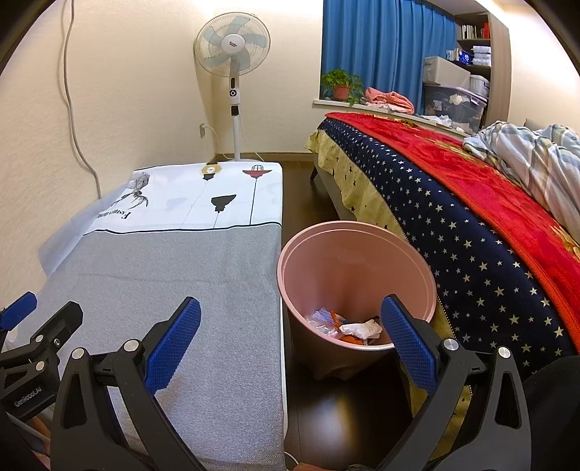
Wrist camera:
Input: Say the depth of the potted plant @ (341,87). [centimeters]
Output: about 151.0 cm
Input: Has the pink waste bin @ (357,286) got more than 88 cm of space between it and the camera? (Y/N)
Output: N
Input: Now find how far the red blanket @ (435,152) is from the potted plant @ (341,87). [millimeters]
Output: about 1537 mm
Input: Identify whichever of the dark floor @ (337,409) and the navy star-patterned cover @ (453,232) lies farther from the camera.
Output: the dark floor
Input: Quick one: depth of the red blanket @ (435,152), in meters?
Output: about 0.400 m
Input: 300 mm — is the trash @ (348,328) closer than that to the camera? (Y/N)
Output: N
